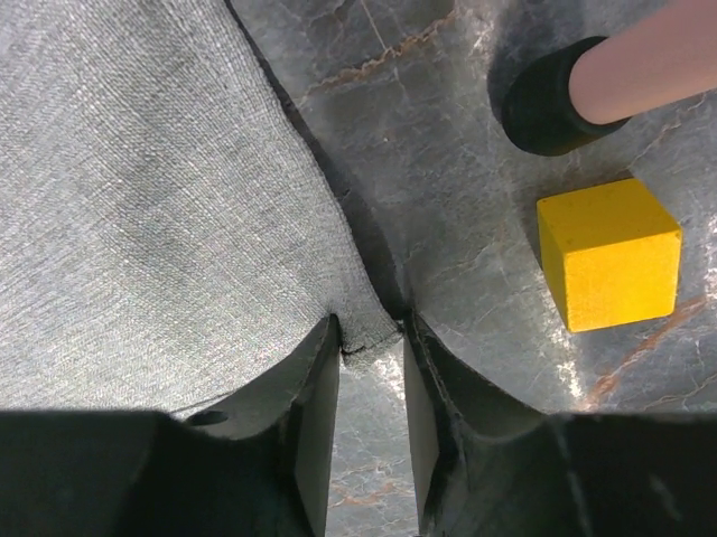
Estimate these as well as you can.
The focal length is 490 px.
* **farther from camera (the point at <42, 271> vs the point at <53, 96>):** The point at <42, 271>.
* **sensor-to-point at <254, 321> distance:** 0.15 m.
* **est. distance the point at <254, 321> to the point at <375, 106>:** 0.08 m.
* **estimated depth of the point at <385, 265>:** 0.14 m.
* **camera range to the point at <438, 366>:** 0.10 m.
